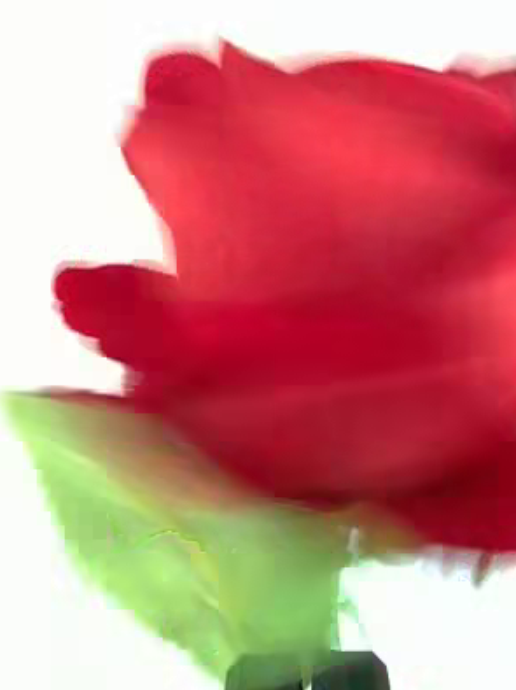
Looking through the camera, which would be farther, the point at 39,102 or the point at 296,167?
the point at 39,102

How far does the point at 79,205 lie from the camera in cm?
28.3

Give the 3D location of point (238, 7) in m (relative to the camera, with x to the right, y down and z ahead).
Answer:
(-0.008, -0.135, 0.273)

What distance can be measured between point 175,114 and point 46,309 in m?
0.102

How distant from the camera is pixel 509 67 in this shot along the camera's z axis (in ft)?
0.959

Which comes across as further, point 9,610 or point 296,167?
point 9,610

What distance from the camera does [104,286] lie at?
0.859 ft

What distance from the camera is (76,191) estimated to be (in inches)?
11.09

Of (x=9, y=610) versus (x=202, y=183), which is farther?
(x=9, y=610)

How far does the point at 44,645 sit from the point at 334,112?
269 mm

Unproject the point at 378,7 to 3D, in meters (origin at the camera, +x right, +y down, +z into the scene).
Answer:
(0.050, -0.140, 0.280)

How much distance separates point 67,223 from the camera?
28.4 centimetres

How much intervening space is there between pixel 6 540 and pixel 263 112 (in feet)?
0.709

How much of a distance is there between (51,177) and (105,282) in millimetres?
54

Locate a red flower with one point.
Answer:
(389,312)

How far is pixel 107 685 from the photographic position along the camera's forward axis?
1.102 ft

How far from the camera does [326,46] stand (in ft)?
0.901

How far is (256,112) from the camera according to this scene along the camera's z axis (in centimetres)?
22.9
